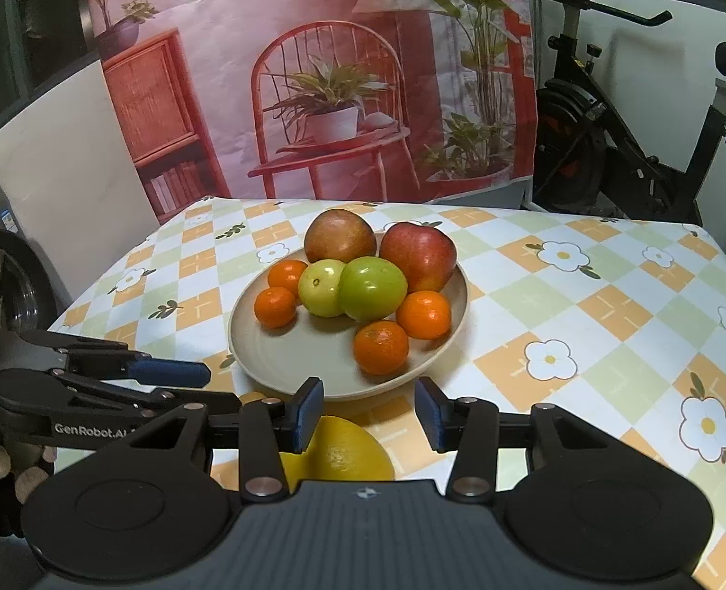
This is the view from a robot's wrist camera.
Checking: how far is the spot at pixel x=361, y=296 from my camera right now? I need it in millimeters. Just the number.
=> 236
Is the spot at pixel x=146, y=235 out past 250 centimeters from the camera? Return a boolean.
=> False
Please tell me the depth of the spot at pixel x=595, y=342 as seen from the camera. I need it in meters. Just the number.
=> 0.225
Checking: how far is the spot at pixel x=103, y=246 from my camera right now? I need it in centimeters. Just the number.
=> 103.4
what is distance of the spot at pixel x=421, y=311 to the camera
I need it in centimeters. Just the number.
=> 24.1
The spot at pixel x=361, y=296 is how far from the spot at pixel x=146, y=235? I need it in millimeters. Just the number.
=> 1170
